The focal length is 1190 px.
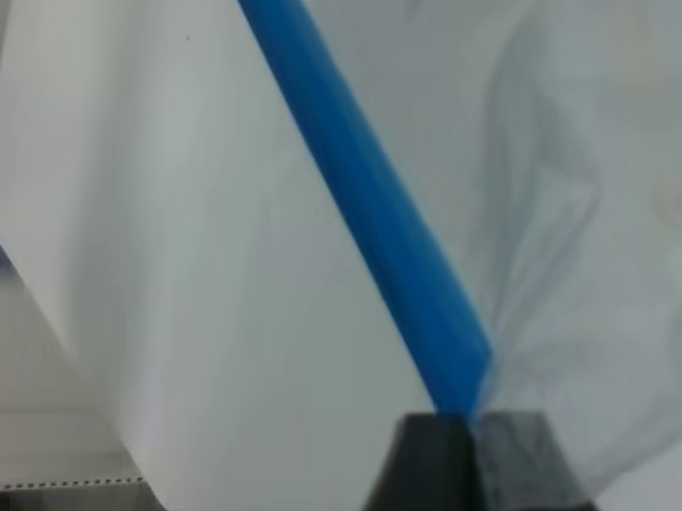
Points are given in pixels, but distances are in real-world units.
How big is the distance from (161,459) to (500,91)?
0.826 feet

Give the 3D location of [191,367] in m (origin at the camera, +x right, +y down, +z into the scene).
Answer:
(-0.058, 0.044, 0.479)

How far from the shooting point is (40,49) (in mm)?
670

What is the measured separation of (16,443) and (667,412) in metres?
0.73

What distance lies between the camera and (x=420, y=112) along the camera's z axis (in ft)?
1.12

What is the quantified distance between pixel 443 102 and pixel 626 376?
102mm

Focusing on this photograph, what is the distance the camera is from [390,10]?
0.36 meters

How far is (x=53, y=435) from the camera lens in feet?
3.05

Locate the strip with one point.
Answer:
(296, 73)

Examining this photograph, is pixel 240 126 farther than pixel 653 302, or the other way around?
pixel 240 126

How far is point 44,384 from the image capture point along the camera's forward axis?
89.3 centimetres

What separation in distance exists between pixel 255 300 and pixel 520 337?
0.16 m

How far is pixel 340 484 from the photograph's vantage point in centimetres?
37.7

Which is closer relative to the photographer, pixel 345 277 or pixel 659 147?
pixel 659 147

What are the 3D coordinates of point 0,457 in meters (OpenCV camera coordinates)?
(-0.245, 0.145, 0.905)

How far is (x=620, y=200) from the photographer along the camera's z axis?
27.1 centimetres

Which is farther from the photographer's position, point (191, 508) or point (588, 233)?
point (191, 508)

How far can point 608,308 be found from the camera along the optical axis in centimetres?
27.3
